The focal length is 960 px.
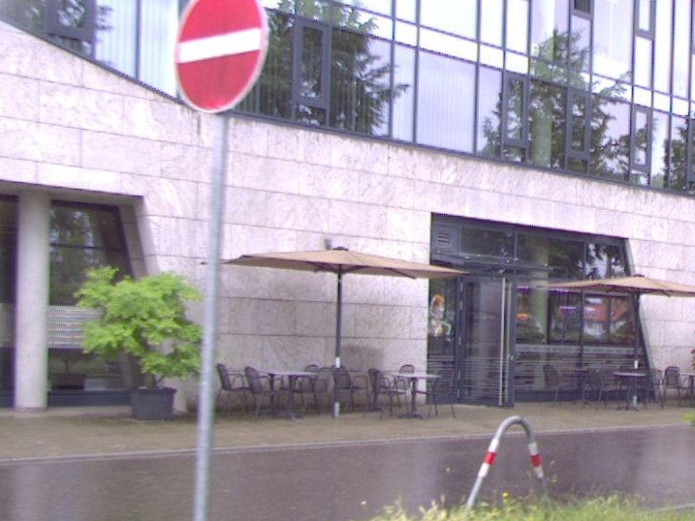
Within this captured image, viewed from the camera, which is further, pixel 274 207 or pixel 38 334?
pixel 274 207

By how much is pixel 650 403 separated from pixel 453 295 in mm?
4880

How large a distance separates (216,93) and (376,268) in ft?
43.7

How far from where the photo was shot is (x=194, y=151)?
17036mm

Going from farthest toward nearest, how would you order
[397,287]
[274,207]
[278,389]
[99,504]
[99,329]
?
[397,287], [274,207], [278,389], [99,329], [99,504]

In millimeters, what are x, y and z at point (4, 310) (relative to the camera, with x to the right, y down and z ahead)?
(-5464, 838, 17156)

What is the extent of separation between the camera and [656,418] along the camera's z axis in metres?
17.0

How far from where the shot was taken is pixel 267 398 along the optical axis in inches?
680

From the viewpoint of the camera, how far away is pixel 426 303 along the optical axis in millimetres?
19027

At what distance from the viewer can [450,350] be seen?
20.6 metres

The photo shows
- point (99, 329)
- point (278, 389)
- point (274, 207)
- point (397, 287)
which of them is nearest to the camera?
point (99, 329)

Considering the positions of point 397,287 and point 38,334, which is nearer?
point 38,334

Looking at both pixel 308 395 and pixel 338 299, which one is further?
pixel 308 395

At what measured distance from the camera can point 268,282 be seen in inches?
690

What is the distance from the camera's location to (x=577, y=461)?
457 inches

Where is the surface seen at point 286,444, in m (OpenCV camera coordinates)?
(-0.78, 2.37, 13.04)

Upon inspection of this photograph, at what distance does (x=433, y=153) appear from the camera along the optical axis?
19.2 meters

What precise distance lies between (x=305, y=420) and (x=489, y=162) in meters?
7.26

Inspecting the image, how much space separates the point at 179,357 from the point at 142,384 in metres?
0.87

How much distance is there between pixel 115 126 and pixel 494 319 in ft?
30.4

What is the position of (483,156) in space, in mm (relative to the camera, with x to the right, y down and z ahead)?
(2821, -2080, 20005)

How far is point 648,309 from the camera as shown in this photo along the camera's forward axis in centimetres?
2198

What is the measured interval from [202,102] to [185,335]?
11.0m
